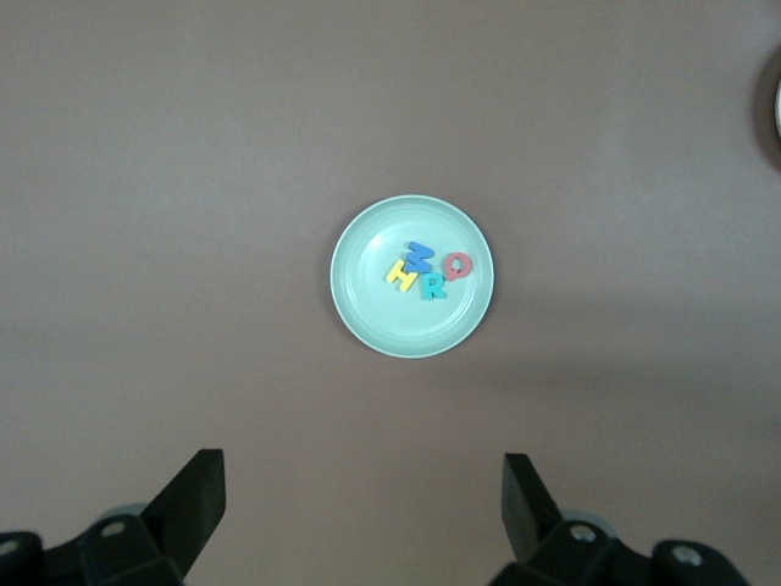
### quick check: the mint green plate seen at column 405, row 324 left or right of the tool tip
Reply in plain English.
For the mint green plate, it's right.

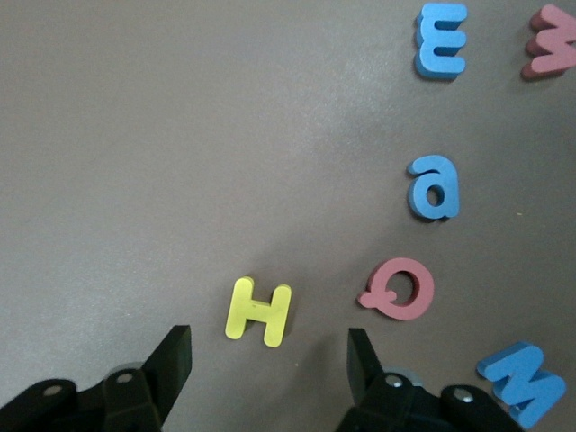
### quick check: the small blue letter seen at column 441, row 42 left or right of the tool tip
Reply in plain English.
For the small blue letter seen at column 441, row 42, it's right.

